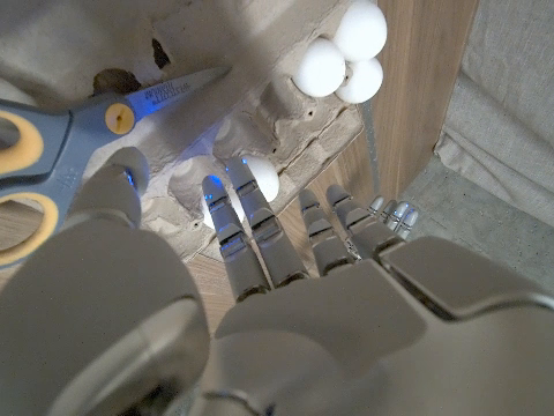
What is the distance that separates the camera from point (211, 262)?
35.8cm

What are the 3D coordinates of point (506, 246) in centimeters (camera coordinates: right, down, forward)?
(61.7, 9.7, 73.2)

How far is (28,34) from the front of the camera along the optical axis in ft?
0.394

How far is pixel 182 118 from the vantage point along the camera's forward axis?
0.193 meters

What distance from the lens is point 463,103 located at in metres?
0.625

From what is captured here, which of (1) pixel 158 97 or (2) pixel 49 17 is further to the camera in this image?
(1) pixel 158 97

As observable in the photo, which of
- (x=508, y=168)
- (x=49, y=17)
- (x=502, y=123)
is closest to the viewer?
(x=49, y=17)

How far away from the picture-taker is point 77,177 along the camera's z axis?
0.143 m

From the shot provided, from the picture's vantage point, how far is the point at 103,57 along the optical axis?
0.142 meters

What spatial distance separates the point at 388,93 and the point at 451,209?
55.4cm

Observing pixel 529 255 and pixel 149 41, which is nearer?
pixel 149 41

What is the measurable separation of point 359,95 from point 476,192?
0.734m

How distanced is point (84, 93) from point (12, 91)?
1.24 inches

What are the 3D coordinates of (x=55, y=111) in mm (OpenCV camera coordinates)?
(-111, -44, 124)

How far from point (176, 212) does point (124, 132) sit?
0.290 ft

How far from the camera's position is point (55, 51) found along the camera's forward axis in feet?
0.422

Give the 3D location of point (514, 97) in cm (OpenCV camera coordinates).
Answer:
(45.3, -19.4, 52.7)

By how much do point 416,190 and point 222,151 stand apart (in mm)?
800

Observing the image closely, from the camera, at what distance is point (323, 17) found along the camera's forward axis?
21.2 centimetres

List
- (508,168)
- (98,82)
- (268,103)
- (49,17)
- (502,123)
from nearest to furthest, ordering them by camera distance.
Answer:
1. (49,17)
2. (98,82)
3. (268,103)
4. (502,123)
5. (508,168)

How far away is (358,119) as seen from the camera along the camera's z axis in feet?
0.965

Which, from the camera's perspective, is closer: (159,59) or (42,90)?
(42,90)

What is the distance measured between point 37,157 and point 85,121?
0.092 ft
